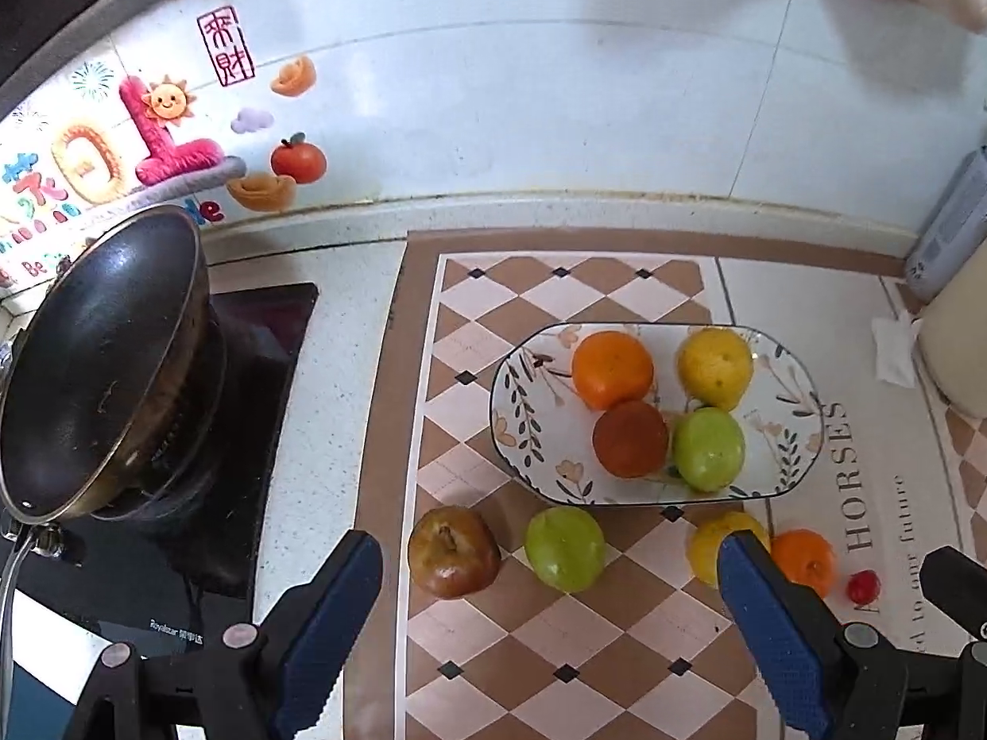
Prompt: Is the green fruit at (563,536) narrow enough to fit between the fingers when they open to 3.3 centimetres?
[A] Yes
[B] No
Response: [B] No

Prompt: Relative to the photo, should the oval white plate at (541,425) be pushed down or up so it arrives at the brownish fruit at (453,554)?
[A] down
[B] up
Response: [A] down

